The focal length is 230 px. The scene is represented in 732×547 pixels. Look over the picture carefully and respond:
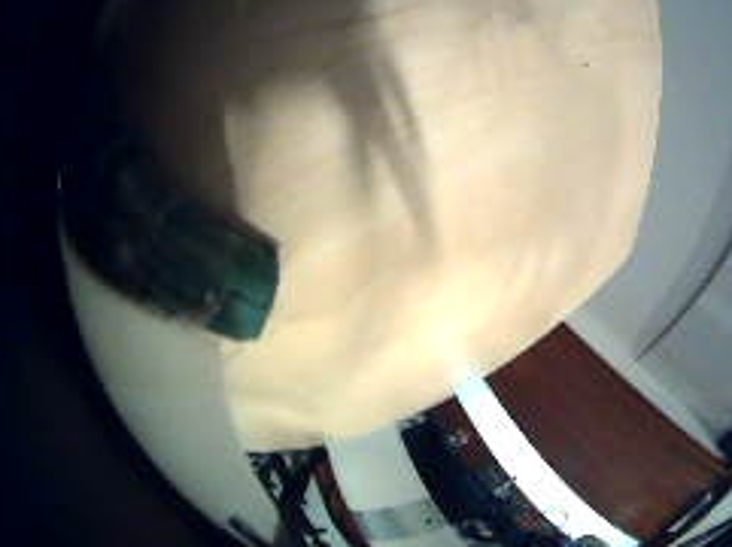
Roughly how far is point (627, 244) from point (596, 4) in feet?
0.696

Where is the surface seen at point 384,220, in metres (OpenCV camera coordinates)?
(0.005, -0.015, 0.066)

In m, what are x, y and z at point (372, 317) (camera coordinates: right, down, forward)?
(0.002, 0.017, 0.093)

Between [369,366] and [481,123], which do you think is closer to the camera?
[481,123]

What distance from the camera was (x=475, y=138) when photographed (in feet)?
0.166

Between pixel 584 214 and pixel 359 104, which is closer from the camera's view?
pixel 359 104

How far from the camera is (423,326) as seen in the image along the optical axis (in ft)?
0.340

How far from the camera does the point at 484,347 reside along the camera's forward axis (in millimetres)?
137

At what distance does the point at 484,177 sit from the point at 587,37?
0.232 ft

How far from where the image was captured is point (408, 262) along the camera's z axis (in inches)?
3.05

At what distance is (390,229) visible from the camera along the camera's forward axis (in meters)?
0.068

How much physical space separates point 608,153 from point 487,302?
3.95 inches

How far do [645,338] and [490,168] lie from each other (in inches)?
51.23

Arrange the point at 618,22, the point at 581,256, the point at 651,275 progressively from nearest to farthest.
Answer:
the point at 618,22 < the point at 581,256 < the point at 651,275

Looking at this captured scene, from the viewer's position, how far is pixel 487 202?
65mm

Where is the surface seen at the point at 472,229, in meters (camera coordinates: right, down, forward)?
(0.036, -0.014, 0.072)

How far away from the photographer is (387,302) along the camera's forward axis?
89mm

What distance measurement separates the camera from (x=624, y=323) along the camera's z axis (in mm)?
643

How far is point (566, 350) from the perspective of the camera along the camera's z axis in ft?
3.311

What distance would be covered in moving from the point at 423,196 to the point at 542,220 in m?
0.059

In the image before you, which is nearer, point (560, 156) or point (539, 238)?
point (560, 156)

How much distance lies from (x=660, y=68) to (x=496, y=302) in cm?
18.7

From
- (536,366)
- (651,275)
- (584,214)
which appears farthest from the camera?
(536,366)
